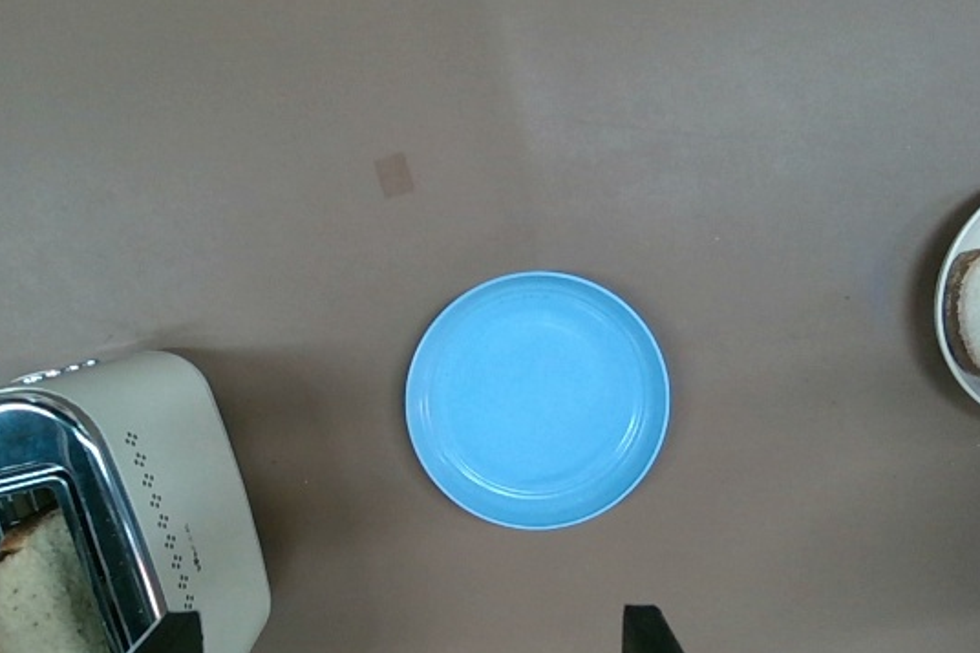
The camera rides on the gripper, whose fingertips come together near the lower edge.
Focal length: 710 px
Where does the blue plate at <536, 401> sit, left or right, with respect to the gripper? Right.
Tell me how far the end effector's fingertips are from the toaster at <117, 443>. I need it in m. About 0.298 meters.
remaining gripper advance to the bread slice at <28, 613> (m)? About 0.200 meters.
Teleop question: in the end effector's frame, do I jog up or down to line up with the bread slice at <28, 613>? Down.
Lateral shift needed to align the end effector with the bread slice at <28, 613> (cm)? Left by 22.0 centimeters.
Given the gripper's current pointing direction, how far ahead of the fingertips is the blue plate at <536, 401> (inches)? About 15.3 inches.
